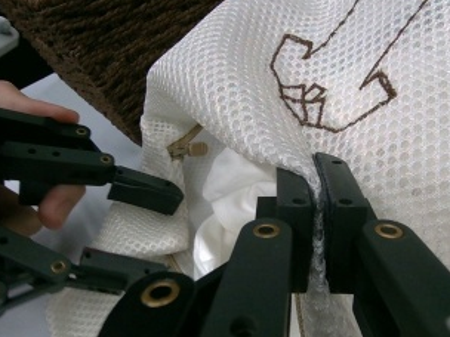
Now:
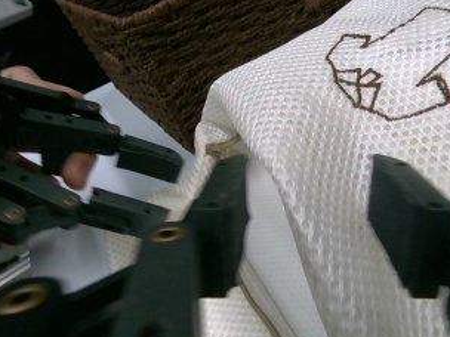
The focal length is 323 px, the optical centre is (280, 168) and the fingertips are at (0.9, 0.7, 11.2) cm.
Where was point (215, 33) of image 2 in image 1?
[152, 12]
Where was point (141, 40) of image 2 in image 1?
[62, 22]
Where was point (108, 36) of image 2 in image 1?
[29, 18]
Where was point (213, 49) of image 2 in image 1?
[153, 31]
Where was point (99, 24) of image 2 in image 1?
[16, 4]
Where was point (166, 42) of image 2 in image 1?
[94, 23]
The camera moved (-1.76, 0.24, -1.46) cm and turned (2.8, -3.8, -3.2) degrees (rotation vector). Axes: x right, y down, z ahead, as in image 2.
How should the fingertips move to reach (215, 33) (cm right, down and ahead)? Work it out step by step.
Same point in image 1: (152, 12)
Lens distortion: small
Without the rotation = (152, 12) rotated by (-2.8, 3.8, 3.2) degrees = (187, 28)
Disparity in x = 187 - 215 = -28 px
Pixels from centre = 187 - 280 = -93 px
Depth = (focal length * move right - pixels from centre * move ahead) / disparity = (323 * (-1.76) - (-93) * (-1.46)) / (-28) = (-568.48 - 135.78) / (-28) = -704.26 / (-28) = 25.2 cm
Right of the camera = (x - centre x) * depth / focal length = (215 - 280) * 25.2 / 323 = -5.1 cm
Down from the camera = (y - centre y) * depth / focal length = (33 - 168) * 25.2 / 323 = -10.5 cm
Offset = (right, down, depth) - fingertips = (-5.1, -10.5, 25.2) - (0.9, 0.7, 11.2) = (-6.0, -11.2, 14.0) cm
Between the fingers? no
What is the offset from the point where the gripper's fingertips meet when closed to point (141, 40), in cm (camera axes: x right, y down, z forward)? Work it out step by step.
Same point in image 1: (62, 22)
Lens distortion: small
Without the rotation = (62, 22) rotated by (-2.8, 3.8, 3.2) degrees = (103, 35)
Disparity in x = 103 - 141 = -38 px
Pixels from centre = 103 - 280 = -177 px
Depth = (focal length * move right - pixels from centre * move ahead) / disparity = (323 * (-1.76) - (-177) * (-1.46)) / (-38) = (-568.48 - 258.42) / (-38) = -826.9 / (-38) = 21.8 cm
Right of the camera = (x - centre x) * depth / focal length = (141 - 280) * 21.8 / 323 = -9.4 cm
Down from the camera = (y - centre y) * depth / focal length = (40 - 168) * 21.8 / 323 = -8.6 cm
Offset = (right, down, depth) - fingertips = (-9.4, -8.6, 21.8) - (0.9, 0.7, 11.2) = (-10.3, -9.3, 10.6) cm
Between the fingers? no
